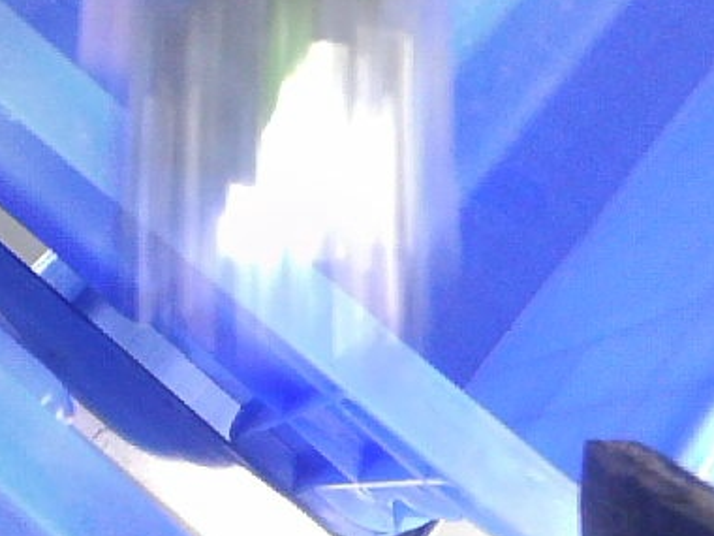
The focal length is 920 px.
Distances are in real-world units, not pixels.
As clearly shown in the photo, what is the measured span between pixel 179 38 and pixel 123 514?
9.2 cm

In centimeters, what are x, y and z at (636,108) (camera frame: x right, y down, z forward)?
(11.7, -6.7, 41.1)

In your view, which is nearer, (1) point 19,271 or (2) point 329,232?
(2) point 329,232

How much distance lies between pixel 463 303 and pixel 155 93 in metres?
0.210

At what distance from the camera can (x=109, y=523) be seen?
0.152m

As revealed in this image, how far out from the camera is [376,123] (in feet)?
0.624

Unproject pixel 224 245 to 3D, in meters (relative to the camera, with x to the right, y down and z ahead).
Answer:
(-0.025, -0.004, 0.174)

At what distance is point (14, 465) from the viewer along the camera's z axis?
0.495 ft

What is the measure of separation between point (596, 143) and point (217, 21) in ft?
0.826

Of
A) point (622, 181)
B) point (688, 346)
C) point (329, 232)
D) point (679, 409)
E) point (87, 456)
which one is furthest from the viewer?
point (622, 181)

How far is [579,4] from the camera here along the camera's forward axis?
421mm

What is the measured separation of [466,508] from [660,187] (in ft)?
0.700

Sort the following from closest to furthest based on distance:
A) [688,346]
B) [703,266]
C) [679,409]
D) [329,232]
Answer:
[329,232] → [679,409] → [688,346] → [703,266]

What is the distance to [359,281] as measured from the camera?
7.44 inches

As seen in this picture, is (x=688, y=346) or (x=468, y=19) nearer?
(x=688, y=346)

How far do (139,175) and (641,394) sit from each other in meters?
0.129

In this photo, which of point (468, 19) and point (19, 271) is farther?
point (468, 19)

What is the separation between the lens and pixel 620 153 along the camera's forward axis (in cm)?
40.3

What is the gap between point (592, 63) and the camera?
1.357ft

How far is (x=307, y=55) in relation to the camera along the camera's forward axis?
7.30 inches

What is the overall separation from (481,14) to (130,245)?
0.268 meters

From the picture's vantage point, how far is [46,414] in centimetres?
15.4

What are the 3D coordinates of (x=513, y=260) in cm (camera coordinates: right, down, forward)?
(6.2, -0.3, 37.6)
